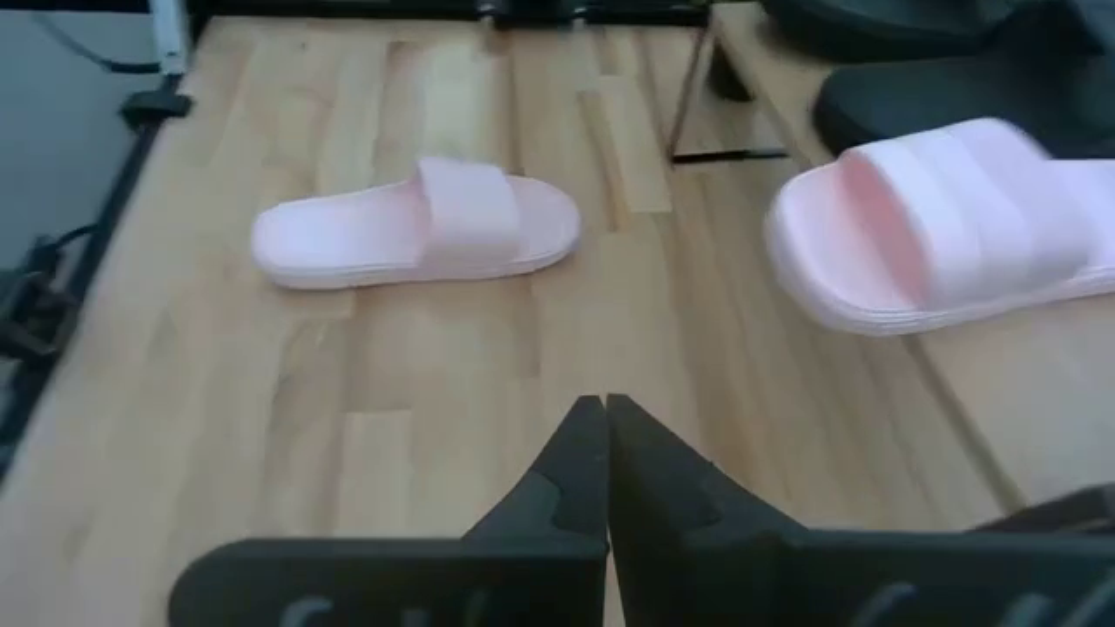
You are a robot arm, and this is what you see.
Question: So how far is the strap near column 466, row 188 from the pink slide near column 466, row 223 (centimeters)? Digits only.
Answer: 3.4

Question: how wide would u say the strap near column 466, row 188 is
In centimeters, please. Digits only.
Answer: 6.7

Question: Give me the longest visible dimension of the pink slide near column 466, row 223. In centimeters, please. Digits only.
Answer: 25.0

